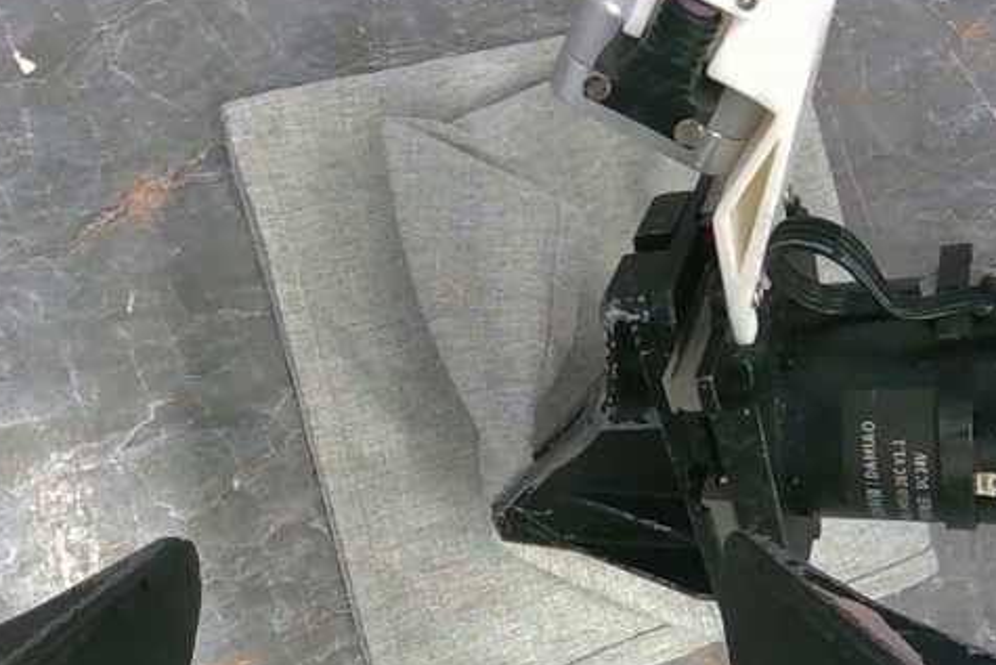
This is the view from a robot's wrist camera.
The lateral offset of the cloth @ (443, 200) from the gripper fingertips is 0.5 centimeters to the left.
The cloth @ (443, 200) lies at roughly 32.6 centimeters from the camera.
